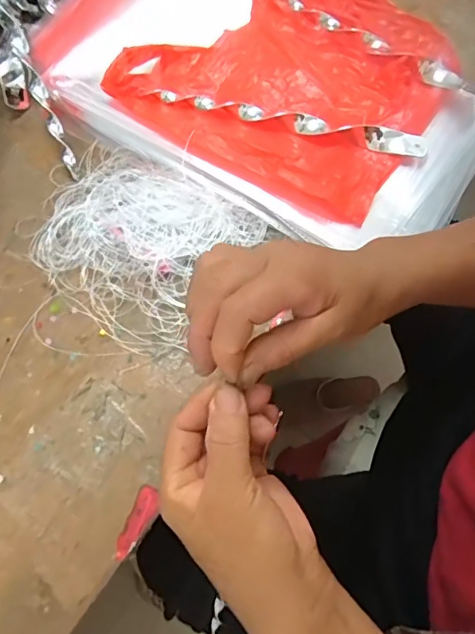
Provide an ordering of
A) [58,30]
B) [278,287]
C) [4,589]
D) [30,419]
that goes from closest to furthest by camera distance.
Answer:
[278,287], [4,589], [30,419], [58,30]

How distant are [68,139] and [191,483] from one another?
35.8 centimetres

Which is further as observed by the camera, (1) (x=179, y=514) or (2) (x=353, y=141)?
(2) (x=353, y=141)

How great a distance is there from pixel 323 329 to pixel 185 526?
12.4 cm

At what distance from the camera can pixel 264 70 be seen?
19.44 inches

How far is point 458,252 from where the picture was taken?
30.9 cm

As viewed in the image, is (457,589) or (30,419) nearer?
(457,589)

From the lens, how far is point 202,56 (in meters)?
0.506

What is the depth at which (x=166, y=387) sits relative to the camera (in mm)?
405

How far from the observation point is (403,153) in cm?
45.2

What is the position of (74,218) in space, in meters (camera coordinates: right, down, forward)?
(-0.145, -0.088, 0.456)

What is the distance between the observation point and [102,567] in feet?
1.202

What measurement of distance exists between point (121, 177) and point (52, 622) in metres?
0.340

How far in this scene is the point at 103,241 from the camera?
44.4 cm

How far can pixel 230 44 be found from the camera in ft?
1.679

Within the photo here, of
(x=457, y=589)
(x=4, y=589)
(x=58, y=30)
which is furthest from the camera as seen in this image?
(x=58, y=30)

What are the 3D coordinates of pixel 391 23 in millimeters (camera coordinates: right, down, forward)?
(163, -311, 501)

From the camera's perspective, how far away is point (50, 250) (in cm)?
45.1

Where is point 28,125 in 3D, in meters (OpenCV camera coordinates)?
(-0.211, -0.194, 0.513)

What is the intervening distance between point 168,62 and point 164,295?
25.5 centimetres

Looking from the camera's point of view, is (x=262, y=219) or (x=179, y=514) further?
(x=262, y=219)

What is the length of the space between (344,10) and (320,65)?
8.1 cm

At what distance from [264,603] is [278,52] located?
477 millimetres
